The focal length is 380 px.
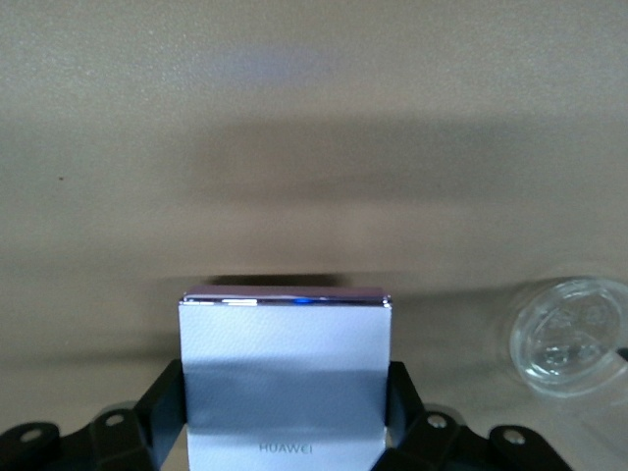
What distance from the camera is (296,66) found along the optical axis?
132mm

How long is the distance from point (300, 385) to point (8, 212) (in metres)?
0.124

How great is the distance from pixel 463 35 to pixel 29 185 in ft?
0.541

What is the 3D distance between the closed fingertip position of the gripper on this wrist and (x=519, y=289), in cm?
10.8

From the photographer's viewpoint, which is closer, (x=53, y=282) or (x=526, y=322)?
(x=53, y=282)

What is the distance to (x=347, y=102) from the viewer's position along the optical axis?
0.450 feet

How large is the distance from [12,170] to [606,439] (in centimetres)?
30.2

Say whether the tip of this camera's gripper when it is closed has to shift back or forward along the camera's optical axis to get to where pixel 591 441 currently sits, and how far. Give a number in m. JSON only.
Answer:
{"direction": "forward", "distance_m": 0.037}

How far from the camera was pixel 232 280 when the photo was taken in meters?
0.154

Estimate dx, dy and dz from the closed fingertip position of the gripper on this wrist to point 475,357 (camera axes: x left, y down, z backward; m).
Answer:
(-0.085, -0.003, -0.013)

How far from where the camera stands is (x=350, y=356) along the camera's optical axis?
134mm

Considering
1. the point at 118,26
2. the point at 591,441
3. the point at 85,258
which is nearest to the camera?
the point at 118,26

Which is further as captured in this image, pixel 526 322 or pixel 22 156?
pixel 526 322

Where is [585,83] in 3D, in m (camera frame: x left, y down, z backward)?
(-0.102, -0.058, -0.143)

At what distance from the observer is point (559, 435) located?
19.7 cm

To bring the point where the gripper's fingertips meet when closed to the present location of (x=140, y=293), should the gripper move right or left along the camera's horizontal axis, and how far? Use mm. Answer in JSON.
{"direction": "left", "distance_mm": 60}

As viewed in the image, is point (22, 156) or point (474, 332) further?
point (474, 332)

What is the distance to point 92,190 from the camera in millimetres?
139

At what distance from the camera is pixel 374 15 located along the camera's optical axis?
0.129m

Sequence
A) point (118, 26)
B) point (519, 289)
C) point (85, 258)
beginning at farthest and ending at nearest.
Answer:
point (519, 289)
point (85, 258)
point (118, 26)

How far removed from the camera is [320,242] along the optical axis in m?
0.153

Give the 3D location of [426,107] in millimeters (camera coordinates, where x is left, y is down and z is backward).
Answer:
(-41, -48, -140)

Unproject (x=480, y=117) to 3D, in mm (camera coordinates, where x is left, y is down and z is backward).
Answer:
(-62, -45, -143)

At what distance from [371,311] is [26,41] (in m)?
0.145

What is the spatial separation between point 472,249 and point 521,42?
0.262ft

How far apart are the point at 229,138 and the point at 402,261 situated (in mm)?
84

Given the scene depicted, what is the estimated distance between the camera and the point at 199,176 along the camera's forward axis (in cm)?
14.1
